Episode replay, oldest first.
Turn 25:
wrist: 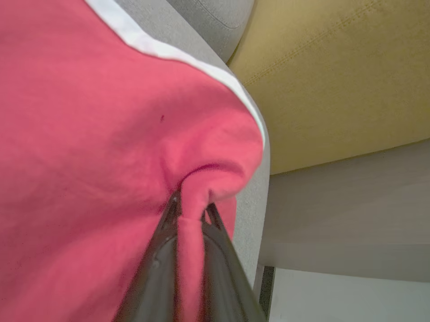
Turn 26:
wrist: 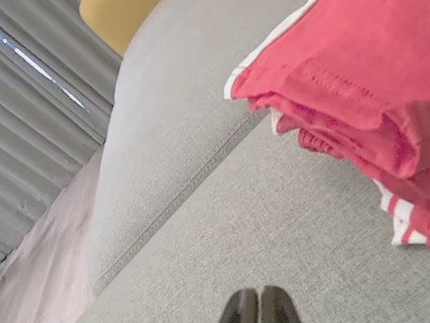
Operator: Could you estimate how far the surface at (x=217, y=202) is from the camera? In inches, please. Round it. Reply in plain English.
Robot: The surface at (x=217, y=202) sits about 14 inches away.
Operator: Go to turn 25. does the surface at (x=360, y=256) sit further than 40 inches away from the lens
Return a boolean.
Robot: False
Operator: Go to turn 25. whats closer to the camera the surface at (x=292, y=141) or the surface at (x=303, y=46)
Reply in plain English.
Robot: I'd say the surface at (x=303, y=46).
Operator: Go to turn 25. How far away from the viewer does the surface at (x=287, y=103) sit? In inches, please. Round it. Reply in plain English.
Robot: That's 16 inches.
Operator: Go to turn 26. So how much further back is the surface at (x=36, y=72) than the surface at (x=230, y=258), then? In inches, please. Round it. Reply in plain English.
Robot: It's 133 inches deeper.
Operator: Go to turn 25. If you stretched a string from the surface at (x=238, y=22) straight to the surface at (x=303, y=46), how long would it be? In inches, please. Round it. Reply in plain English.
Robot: I'd say 7 inches.
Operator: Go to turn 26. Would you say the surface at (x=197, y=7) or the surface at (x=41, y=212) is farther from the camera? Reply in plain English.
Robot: It's the surface at (x=41, y=212).
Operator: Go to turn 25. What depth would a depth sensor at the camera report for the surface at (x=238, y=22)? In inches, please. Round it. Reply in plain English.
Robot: 18 inches or so.
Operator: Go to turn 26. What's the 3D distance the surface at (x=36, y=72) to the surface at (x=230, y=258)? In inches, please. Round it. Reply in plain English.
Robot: Straight line: 144 inches.
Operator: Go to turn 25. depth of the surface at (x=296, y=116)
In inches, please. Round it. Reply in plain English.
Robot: Maybe 17 inches.
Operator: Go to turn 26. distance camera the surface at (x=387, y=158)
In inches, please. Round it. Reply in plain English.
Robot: Roughly 6 inches from the viewpoint.
